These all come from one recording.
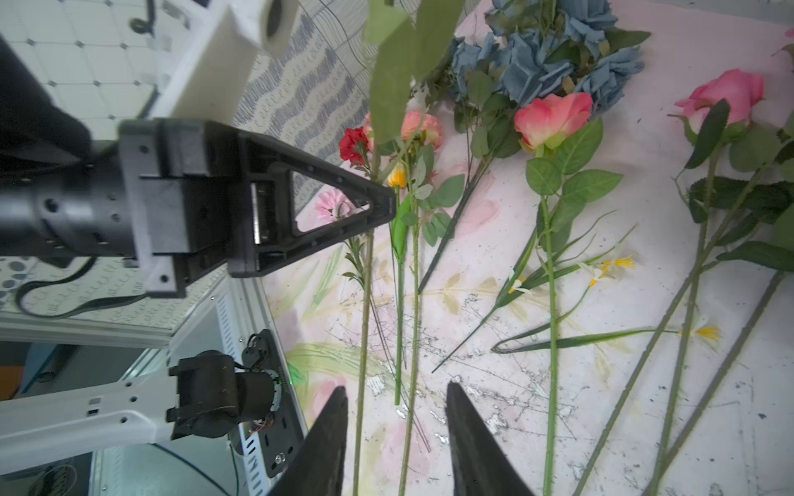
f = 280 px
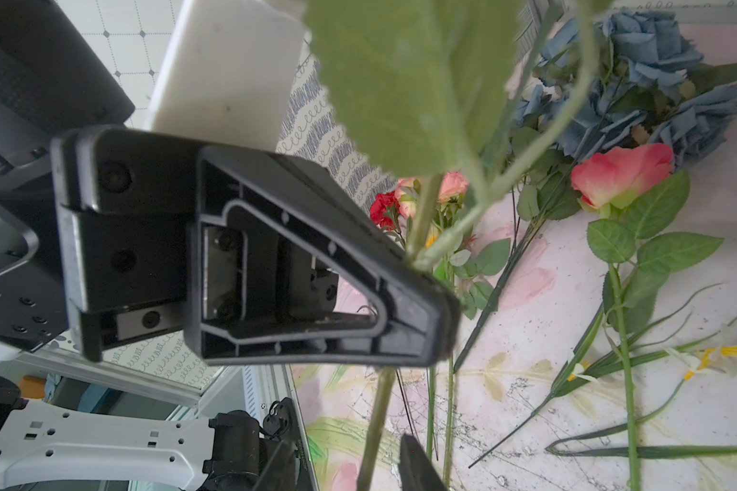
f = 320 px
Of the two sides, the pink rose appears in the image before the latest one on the right.
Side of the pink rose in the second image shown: right.
